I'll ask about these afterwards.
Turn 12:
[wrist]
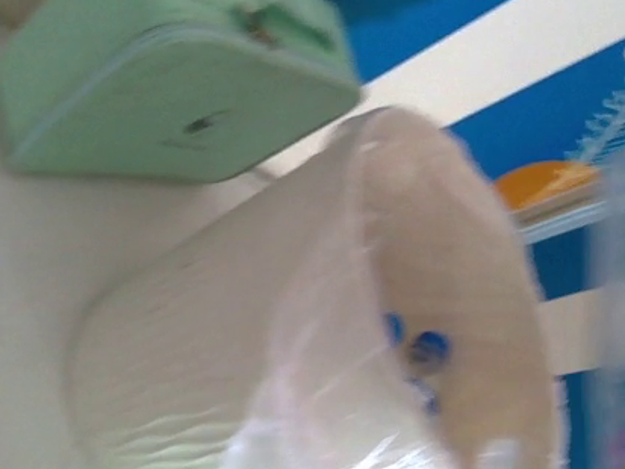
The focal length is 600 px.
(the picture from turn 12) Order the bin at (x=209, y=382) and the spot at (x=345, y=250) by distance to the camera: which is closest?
The spot at (x=345, y=250) is the nearer one.

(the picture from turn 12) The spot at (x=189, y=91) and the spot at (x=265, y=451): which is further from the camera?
Farther: the spot at (x=189, y=91)

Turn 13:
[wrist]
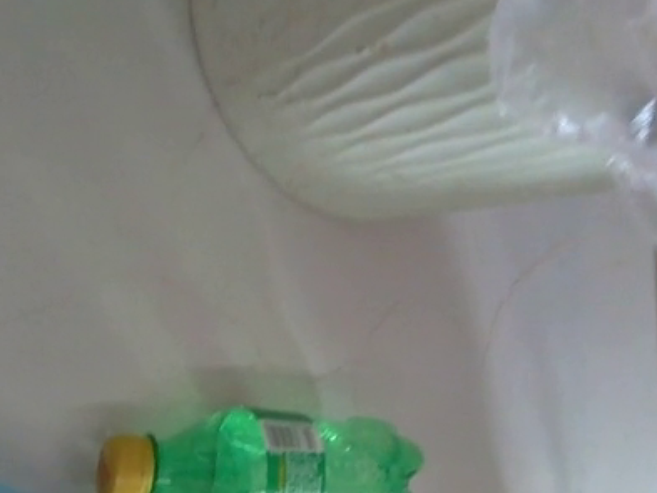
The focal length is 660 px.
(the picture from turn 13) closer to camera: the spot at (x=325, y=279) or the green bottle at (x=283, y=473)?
Looks like the green bottle at (x=283, y=473).

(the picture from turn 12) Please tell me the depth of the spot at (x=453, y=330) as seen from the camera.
It's about 507 mm away.

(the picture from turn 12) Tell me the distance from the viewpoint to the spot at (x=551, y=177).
Close to 840 mm.

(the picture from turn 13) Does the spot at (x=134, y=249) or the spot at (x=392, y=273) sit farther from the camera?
I'd go with the spot at (x=392, y=273).

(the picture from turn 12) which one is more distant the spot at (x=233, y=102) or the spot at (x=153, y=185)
I'd go with the spot at (x=153, y=185).

